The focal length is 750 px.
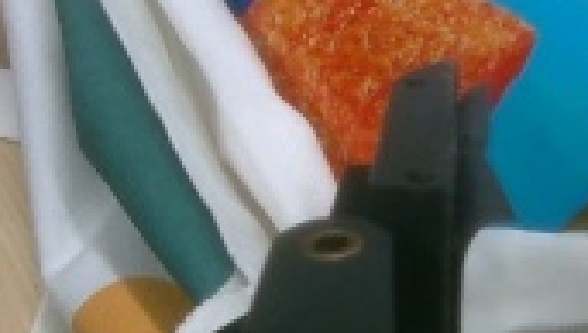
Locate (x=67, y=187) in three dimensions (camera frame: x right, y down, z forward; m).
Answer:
(-0.055, 0.004, 0.207)

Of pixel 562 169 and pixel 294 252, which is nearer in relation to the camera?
pixel 294 252

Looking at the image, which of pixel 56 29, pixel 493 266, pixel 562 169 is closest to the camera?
pixel 493 266

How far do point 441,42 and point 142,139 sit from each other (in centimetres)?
6.7

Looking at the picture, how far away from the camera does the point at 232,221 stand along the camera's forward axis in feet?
0.504

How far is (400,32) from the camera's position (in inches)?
6.73

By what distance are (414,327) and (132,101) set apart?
0.354ft

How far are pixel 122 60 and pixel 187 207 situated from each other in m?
0.039

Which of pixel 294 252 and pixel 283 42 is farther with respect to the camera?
pixel 283 42

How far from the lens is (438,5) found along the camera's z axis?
0.558ft

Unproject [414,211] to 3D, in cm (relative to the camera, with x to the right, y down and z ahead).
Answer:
(1.2, 0.5, 7.5)

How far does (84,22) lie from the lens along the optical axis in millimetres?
182

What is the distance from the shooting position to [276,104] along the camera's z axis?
166 mm

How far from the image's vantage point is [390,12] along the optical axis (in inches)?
6.92

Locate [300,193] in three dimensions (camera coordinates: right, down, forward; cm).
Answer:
(0.2, 0.5, 15.1)

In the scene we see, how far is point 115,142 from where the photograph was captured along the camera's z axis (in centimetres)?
17.0

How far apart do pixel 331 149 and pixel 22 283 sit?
0.121 metres

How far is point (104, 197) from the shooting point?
0.670ft

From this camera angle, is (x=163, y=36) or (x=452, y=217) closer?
(x=452, y=217)

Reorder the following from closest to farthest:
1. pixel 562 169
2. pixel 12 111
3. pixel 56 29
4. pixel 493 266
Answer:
pixel 493 266 < pixel 562 169 < pixel 56 29 < pixel 12 111

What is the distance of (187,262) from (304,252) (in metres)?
0.090

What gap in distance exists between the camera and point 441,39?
6.45 inches

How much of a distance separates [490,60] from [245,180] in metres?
0.056
